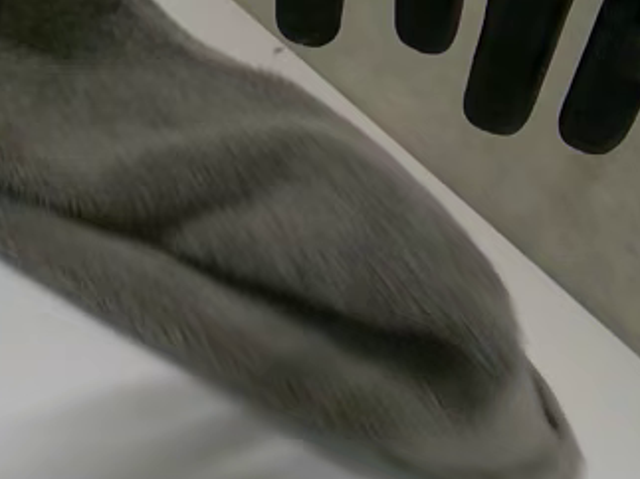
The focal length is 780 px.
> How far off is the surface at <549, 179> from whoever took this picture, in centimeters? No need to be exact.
That's 62cm.
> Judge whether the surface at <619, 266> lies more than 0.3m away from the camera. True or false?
True.
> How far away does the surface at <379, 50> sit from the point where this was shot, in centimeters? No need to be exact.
71cm from the camera.
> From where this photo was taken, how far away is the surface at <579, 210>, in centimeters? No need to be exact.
Roughly 61cm.
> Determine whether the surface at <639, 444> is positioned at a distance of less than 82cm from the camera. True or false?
True.
